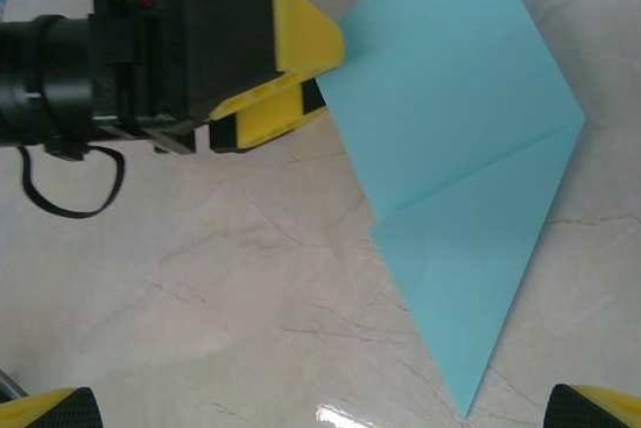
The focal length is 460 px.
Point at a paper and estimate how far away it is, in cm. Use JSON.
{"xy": [449, 95], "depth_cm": 20.4}
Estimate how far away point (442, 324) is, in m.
0.212
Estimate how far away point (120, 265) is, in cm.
37.3
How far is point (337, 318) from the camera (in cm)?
24.7
